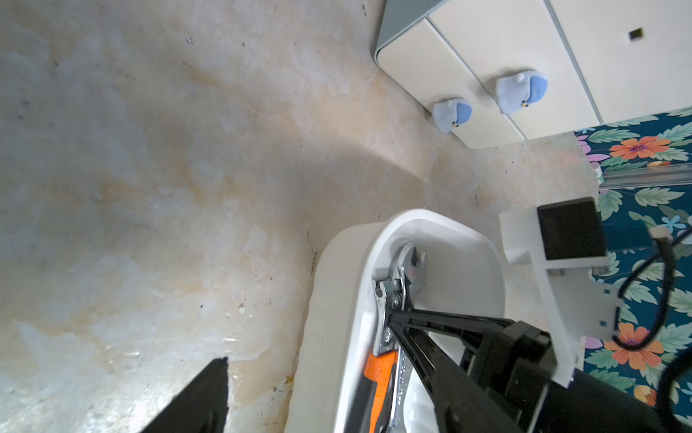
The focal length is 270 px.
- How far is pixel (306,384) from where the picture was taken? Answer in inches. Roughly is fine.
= 6
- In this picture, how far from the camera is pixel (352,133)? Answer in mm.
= 210
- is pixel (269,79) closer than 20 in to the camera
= Yes.
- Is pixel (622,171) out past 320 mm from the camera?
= Yes.
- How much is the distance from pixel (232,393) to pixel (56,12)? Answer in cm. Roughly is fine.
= 20
